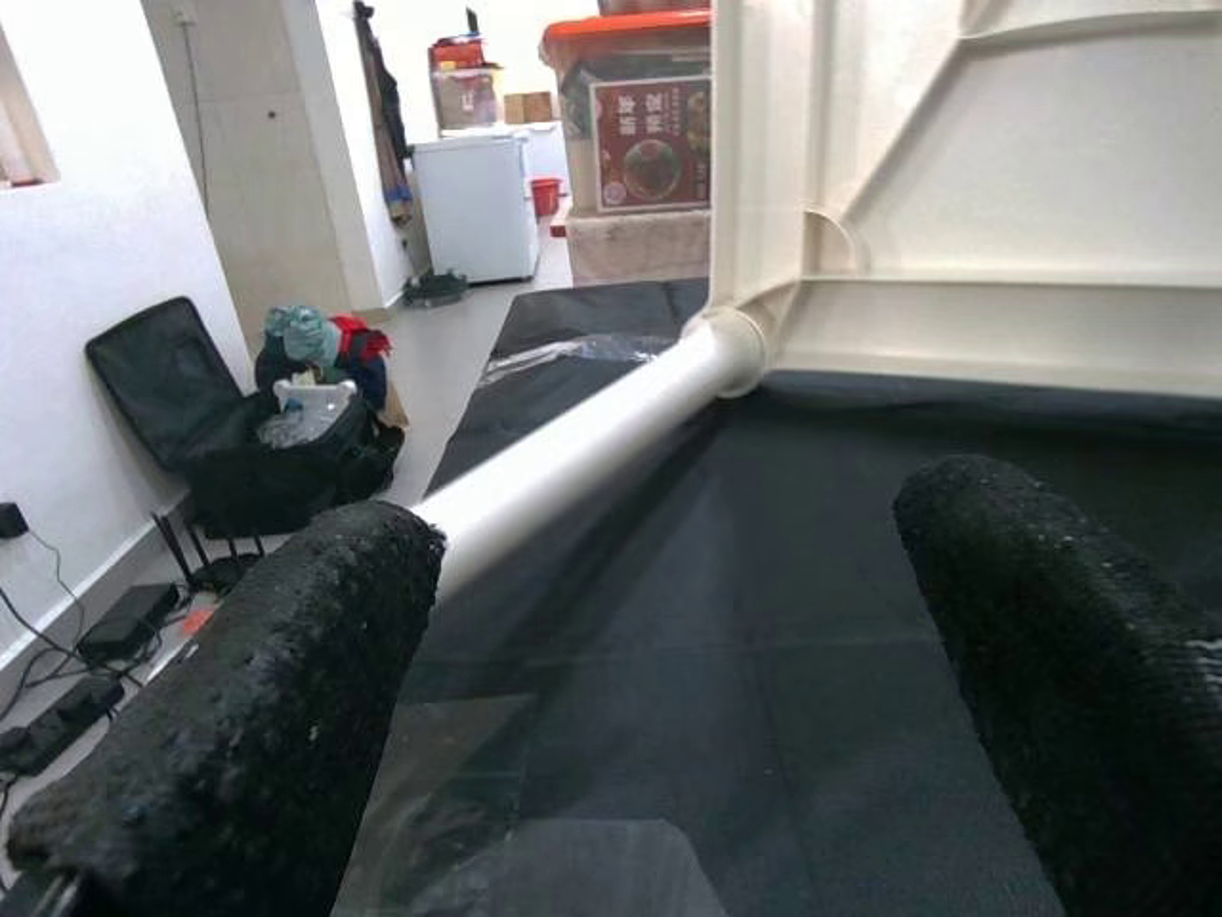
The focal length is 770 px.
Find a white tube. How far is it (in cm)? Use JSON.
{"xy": [506, 497], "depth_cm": 30.0}
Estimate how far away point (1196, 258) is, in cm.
35.8
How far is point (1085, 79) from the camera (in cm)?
36.4
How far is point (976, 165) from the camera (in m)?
0.394
